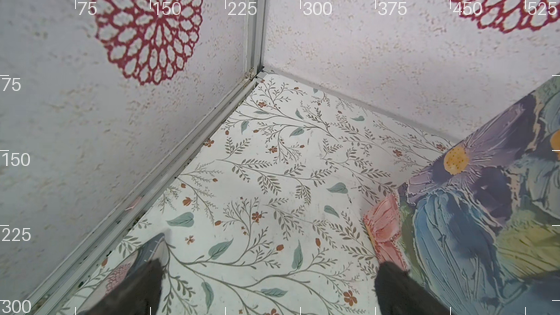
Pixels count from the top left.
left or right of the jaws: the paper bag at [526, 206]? Right.
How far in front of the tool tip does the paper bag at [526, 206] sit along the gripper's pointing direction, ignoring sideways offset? 4.1cm.
